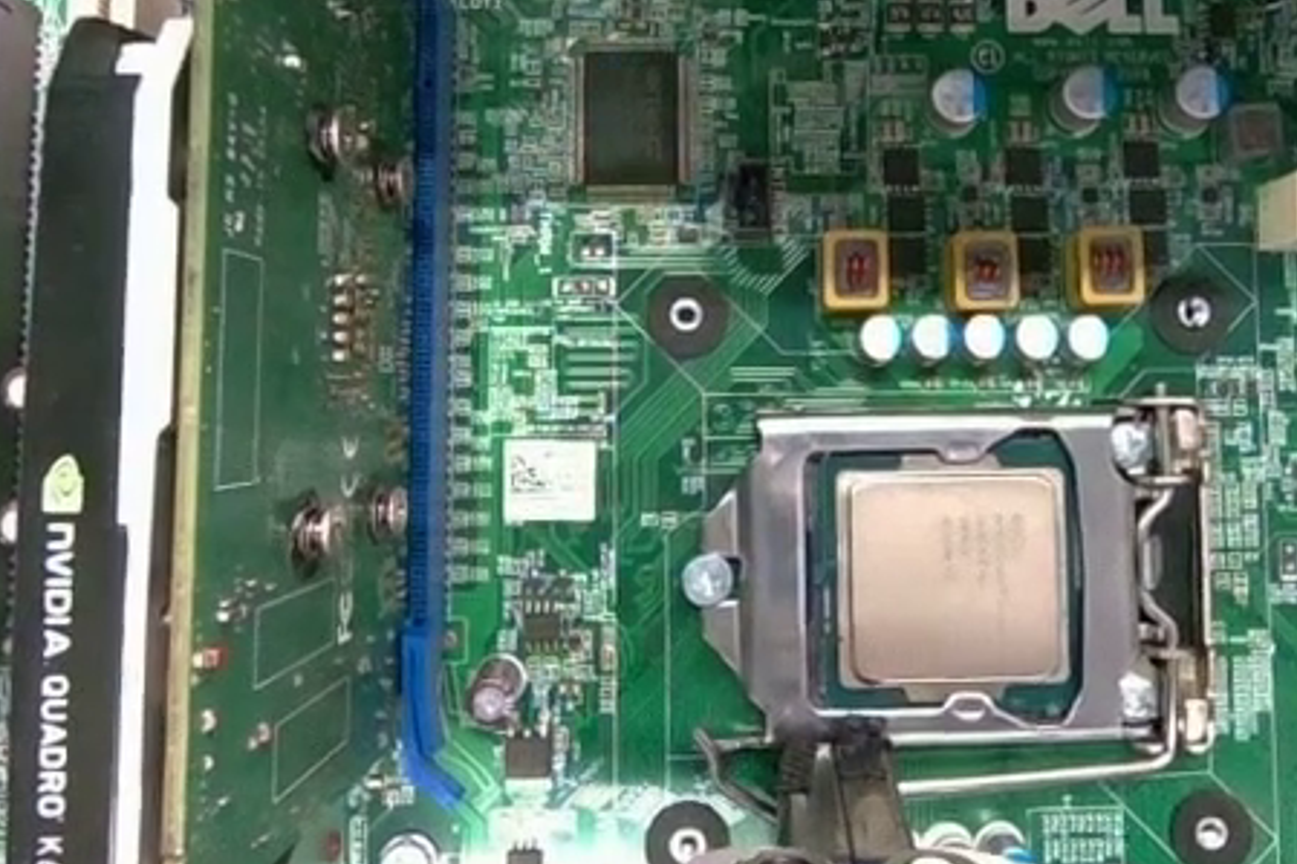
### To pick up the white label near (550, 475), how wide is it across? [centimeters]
1.3 centimeters

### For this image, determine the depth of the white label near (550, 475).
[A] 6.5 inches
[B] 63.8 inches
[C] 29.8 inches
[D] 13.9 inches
[A] 6.5 inches

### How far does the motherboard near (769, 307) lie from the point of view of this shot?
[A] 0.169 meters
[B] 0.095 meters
[A] 0.169 meters

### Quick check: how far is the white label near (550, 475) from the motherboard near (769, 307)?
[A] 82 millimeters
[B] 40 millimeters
[B] 40 millimeters

